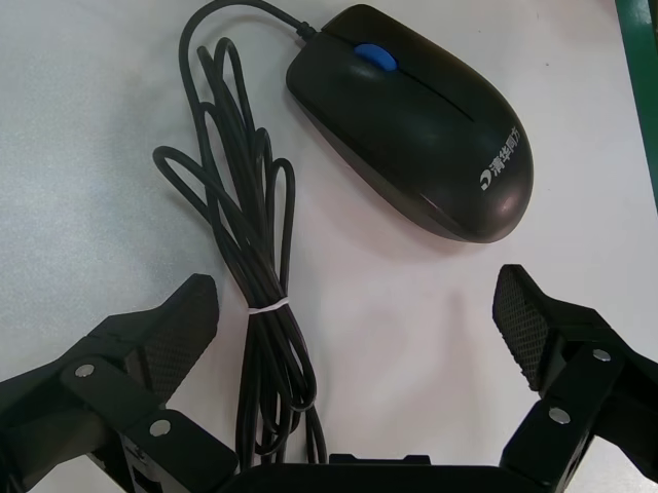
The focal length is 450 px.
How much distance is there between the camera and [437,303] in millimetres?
207

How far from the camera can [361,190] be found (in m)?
0.202

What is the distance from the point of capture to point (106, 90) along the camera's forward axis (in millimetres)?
169

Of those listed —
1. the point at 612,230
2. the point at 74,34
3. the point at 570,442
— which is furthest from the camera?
the point at 612,230

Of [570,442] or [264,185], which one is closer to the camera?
[570,442]

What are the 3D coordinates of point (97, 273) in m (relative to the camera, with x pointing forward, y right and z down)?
(0.162, -0.084, 0.010)

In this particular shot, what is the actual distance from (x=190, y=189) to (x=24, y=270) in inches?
2.50

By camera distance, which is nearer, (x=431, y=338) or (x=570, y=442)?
(x=570, y=442)

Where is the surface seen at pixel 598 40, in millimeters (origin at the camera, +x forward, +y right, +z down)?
(250, 152, -116)

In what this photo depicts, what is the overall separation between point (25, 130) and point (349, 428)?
0.169 metres

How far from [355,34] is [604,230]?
166mm

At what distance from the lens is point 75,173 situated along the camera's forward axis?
0.163 metres

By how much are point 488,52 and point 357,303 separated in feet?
0.476

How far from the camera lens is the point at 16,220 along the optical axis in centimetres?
15.7

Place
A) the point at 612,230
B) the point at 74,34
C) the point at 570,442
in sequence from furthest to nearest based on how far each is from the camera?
1. the point at 612,230
2. the point at 74,34
3. the point at 570,442

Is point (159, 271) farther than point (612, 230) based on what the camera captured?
No

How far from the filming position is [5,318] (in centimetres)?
15.2

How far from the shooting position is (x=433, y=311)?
0.206m

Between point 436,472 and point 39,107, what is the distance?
6.92 inches

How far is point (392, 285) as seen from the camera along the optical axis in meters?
0.201

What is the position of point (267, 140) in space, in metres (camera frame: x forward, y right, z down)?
(0.182, -0.025, -0.043)

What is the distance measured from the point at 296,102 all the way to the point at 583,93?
16.0cm

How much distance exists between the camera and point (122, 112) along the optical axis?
6.70 inches
